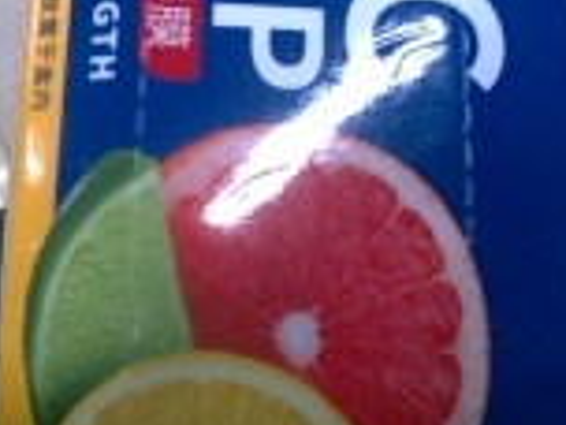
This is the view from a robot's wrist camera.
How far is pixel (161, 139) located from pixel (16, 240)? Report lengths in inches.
0.7 inches
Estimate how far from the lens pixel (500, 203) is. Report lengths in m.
0.079 meters
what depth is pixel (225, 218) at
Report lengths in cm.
7.4 centimeters
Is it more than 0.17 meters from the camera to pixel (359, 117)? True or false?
False
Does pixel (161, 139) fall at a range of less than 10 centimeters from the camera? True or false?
True
